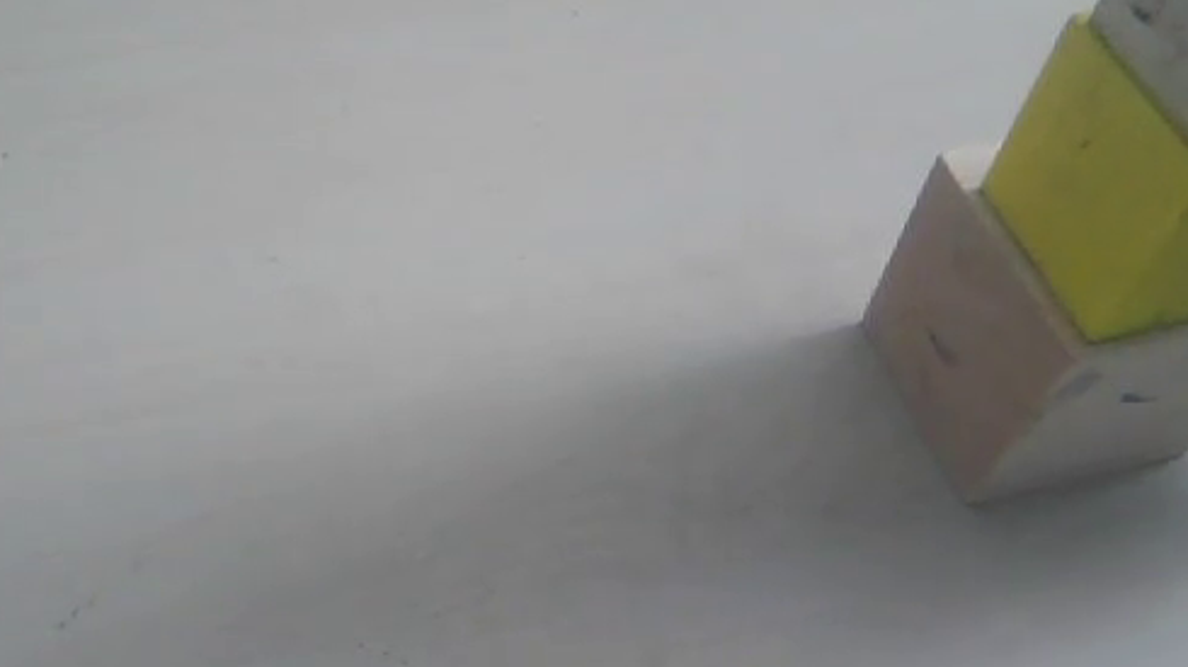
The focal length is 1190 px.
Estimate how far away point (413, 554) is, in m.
0.374
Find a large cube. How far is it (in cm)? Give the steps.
Location: (1021, 408)
Edge pixels: (887, 265), (1178, 453)
Span in pixels = √((1178 - 887)² + (453 - 265)²) = 346 px
Actual span ≈ 10.9 cm
Distance from the camera = focal length · actual span / span in pixels = 1190 · 10.9 / 346 = 37.5 cm
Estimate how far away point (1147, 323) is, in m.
0.319
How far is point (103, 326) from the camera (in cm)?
42.2
